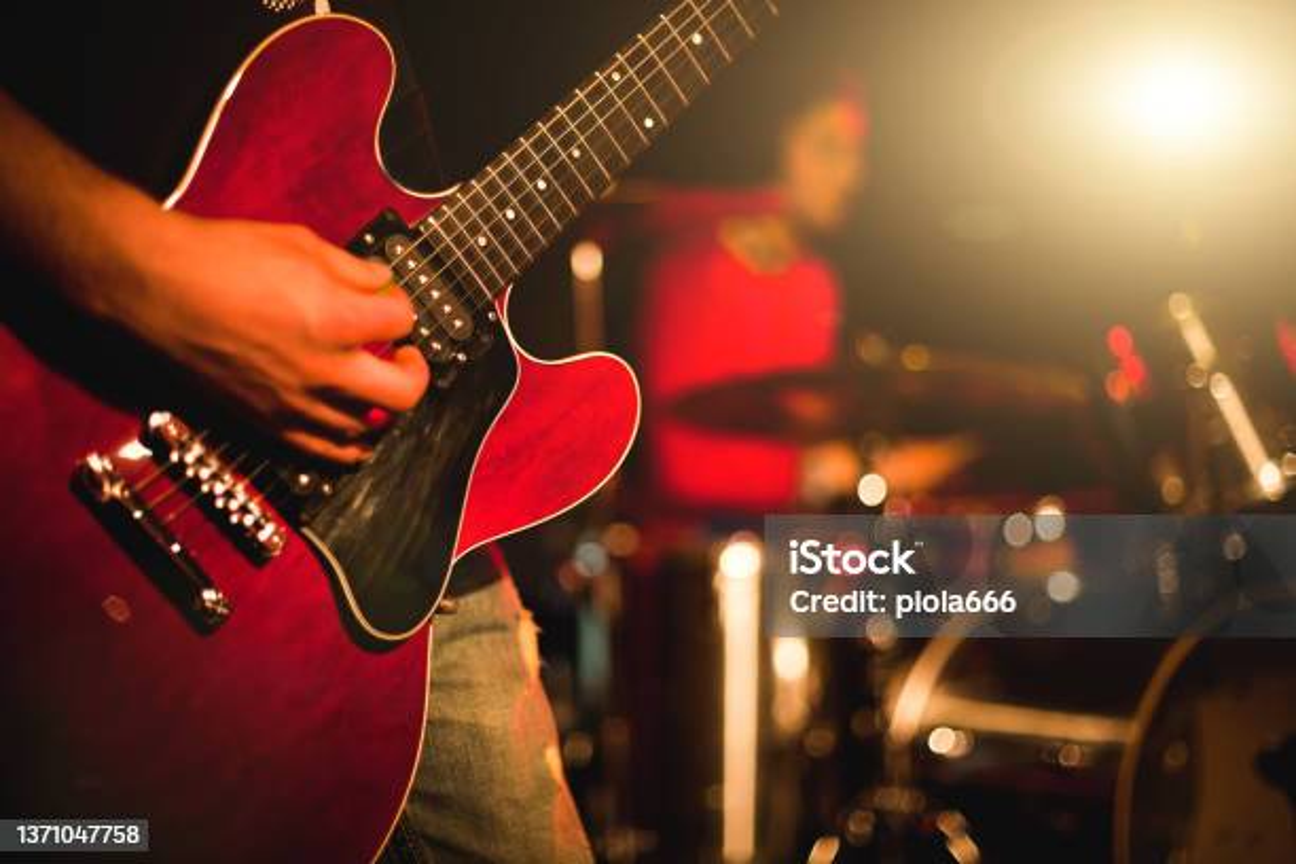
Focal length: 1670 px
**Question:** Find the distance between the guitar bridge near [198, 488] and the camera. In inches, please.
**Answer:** 32.2

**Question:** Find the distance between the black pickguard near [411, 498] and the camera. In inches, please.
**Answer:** 34.3

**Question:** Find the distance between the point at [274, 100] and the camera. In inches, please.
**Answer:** 33.3

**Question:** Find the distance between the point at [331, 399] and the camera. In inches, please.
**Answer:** 32.5

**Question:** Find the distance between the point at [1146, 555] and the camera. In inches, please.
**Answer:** 50.8

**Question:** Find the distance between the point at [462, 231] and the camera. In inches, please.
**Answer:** 35.4

